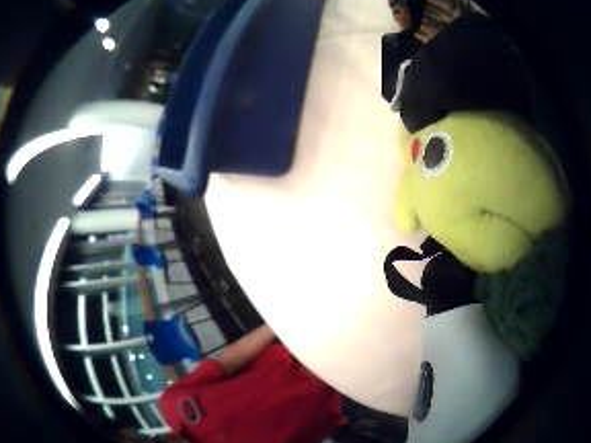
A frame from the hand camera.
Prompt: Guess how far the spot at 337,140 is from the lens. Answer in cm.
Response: 12.8 centimeters.

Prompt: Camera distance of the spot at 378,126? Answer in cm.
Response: 10.6 centimeters.

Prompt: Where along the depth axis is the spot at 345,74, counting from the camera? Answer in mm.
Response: 109 millimeters.

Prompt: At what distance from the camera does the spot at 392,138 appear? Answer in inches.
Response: 4.0 inches.

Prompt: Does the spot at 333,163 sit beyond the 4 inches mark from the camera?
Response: Yes.

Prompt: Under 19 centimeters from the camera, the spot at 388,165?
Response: Yes.

